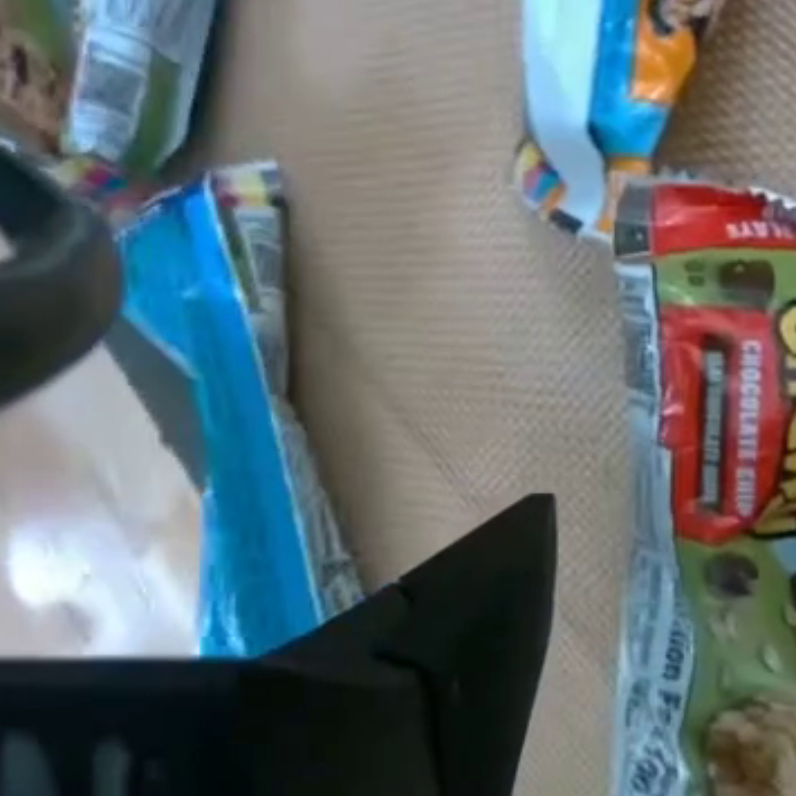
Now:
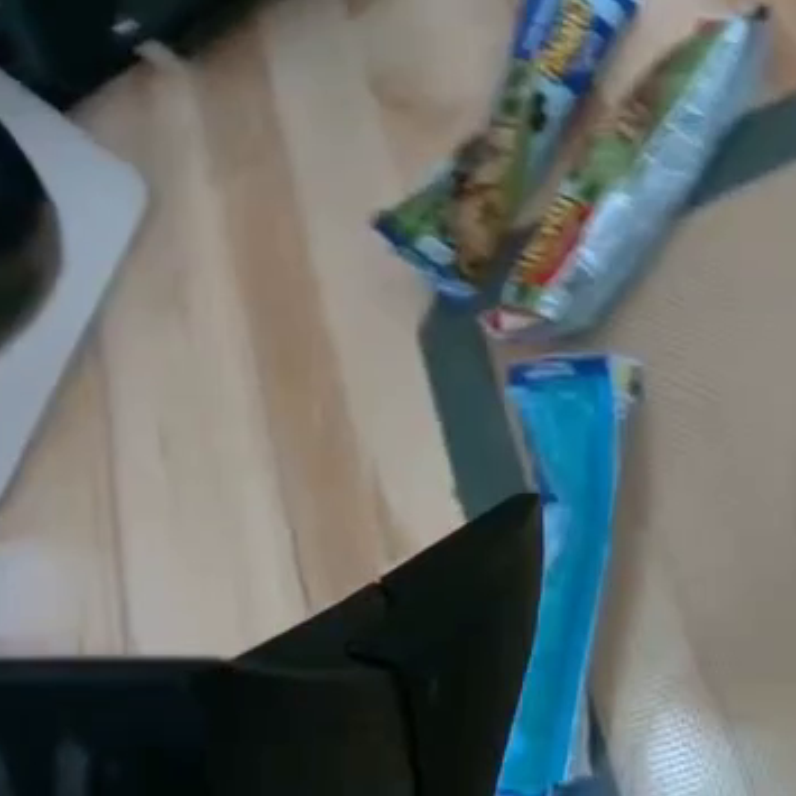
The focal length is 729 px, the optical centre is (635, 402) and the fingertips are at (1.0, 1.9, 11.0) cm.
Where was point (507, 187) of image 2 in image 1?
[22, 14]
